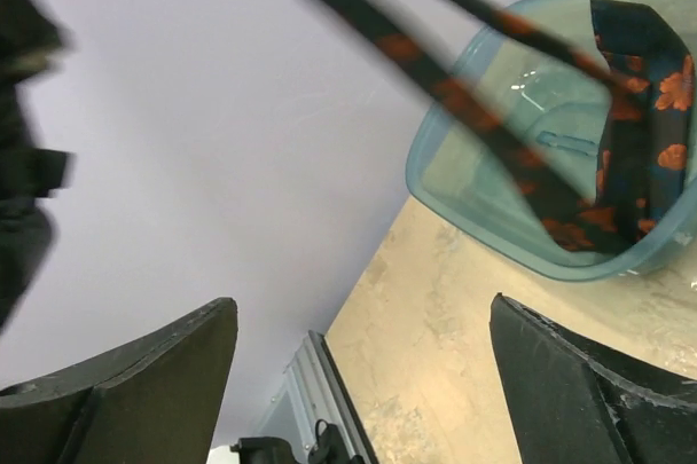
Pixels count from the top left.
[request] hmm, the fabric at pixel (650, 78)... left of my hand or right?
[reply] Right.
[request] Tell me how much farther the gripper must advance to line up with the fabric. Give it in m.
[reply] 0.296 metres.
